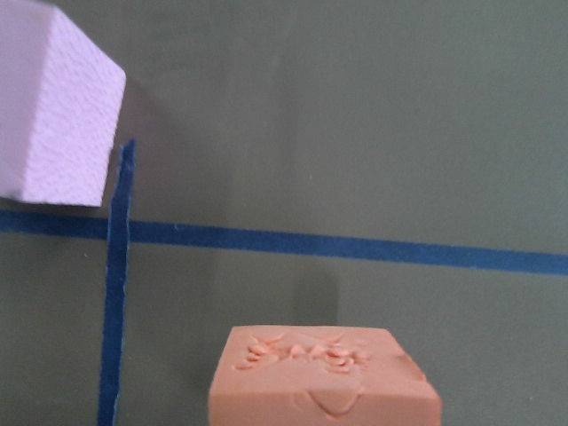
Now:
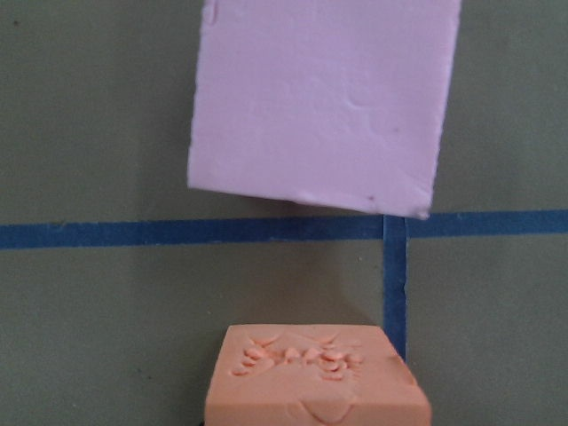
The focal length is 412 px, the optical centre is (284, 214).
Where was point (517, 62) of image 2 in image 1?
[233, 102]
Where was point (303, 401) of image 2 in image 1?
moved
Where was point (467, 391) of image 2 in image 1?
[172, 389]
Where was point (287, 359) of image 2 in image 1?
moved
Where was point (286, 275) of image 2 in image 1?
[16, 262]
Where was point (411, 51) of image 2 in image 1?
[18, 70]
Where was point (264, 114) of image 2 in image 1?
out of view
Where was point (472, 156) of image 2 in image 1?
[189, 176]
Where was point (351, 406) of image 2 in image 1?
moved
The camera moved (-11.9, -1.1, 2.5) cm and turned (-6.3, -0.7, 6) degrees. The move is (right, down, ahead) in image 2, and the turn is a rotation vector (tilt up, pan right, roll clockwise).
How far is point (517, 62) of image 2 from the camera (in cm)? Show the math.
Same point in image 1: (233, 102)
Lens distortion: small
Without the rotation = (233, 102) rotated by (6.3, 0.7, -6) degrees = (222, 58)
Parallax in x = 222 - 517 = -295 px
Pixels from centre = 222 - 284 = -62 px
Depth = (focal length * move right - pixels from centre * move ahead) / parallax = (412 * (-11.9) - (-62) * 2.5) / (-295) = (-4902.8 - (-155)) / (-295) = -4747.8 / (-295) = 16.1 cm
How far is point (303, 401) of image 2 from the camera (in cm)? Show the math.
Same point in image 1: it moved, so can't triangulate
Depth: about 11.0 cm
